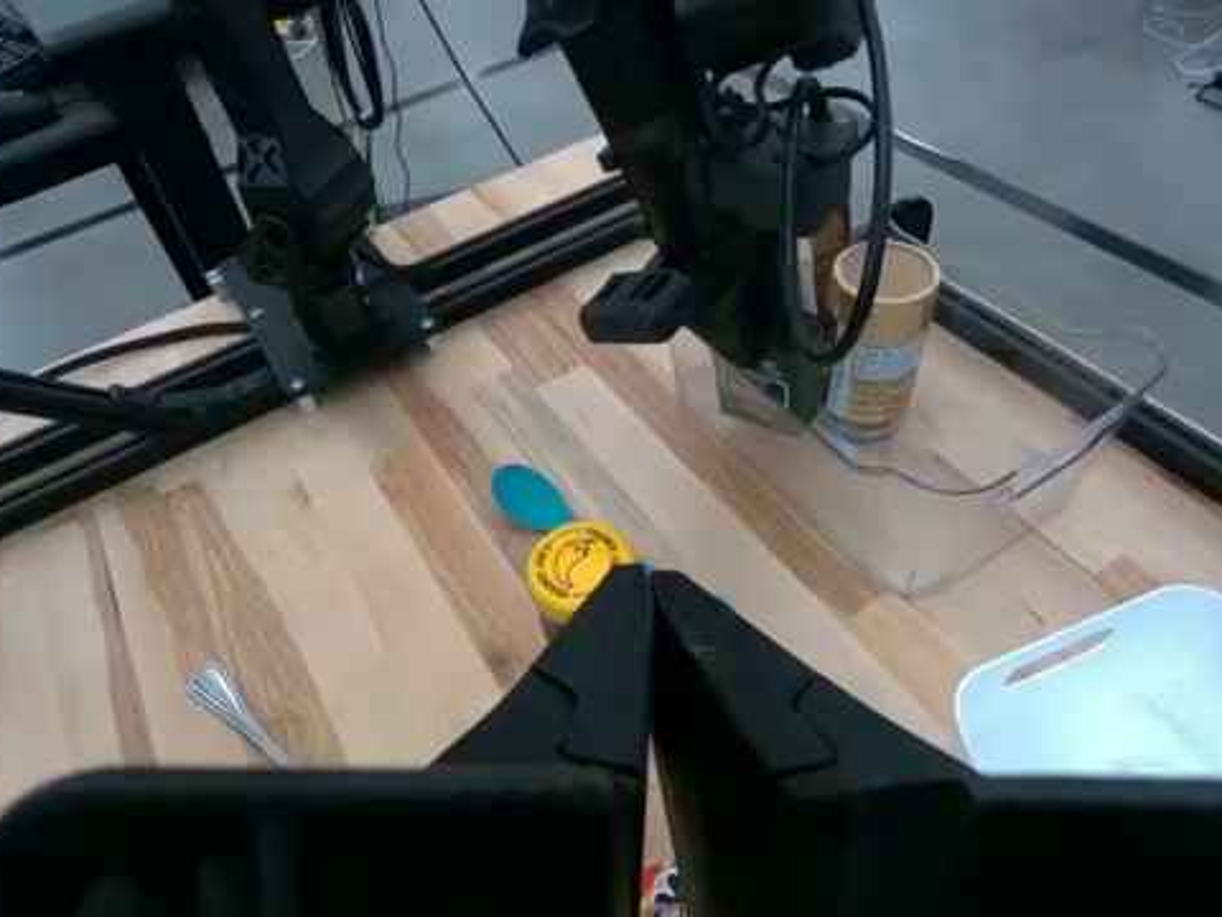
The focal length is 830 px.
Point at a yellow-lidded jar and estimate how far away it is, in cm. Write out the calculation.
Pixel: (581, 548)
Edges: (534, 598), (611, 527)
Apparent span = √((611 − 534)² + (598 − 527)²) = 105 px
Physical span ≈ 4.7 cm
Distance from the camera = focal length × physical span ÷ apparent span = 830 × 4.7 ÷ 105 = 37.2 cm
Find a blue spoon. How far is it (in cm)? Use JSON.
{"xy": [530, 500], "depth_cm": 52.6}
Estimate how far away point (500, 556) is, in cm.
51.1
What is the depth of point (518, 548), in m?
0.514
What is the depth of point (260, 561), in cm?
53.0
